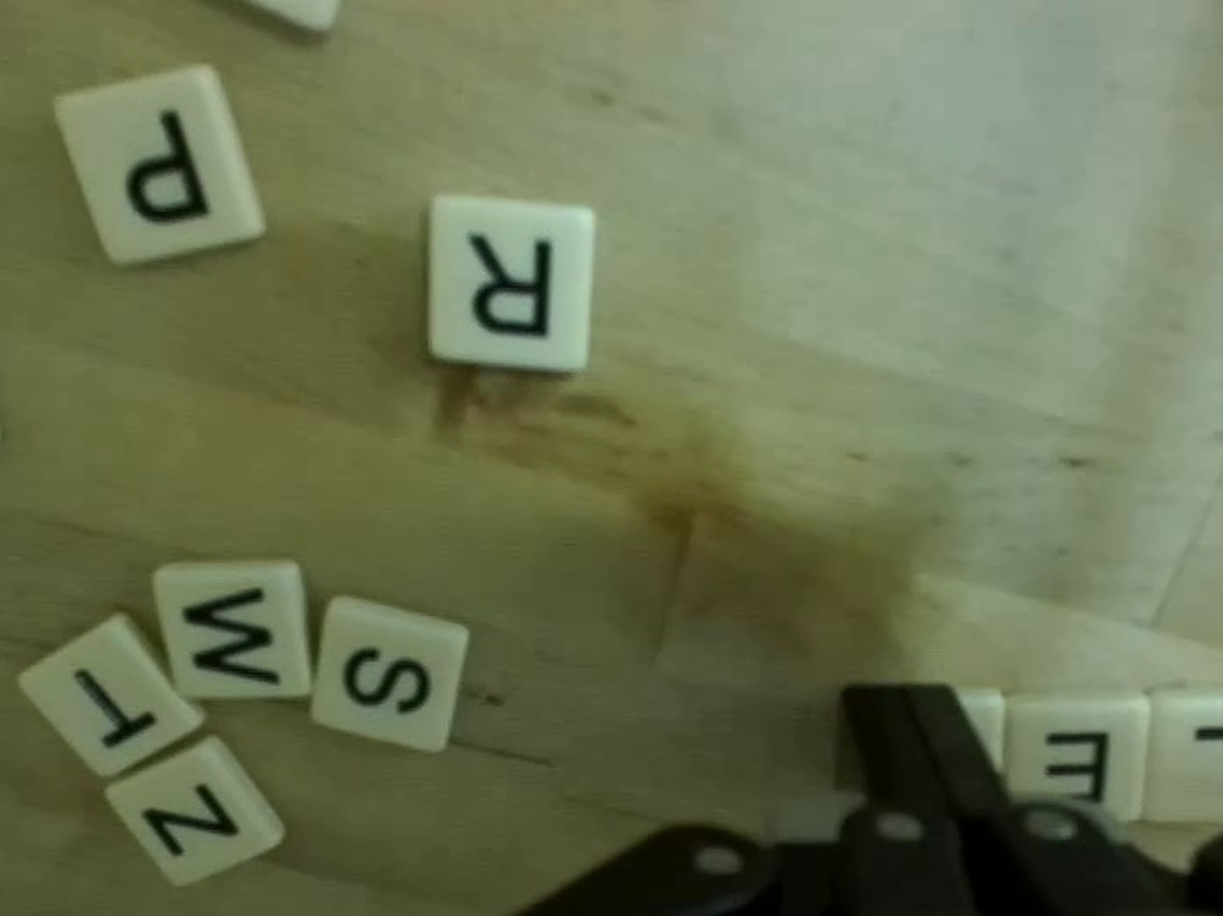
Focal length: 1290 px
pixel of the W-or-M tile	column 232, row 629
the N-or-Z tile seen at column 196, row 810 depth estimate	185 millimetres
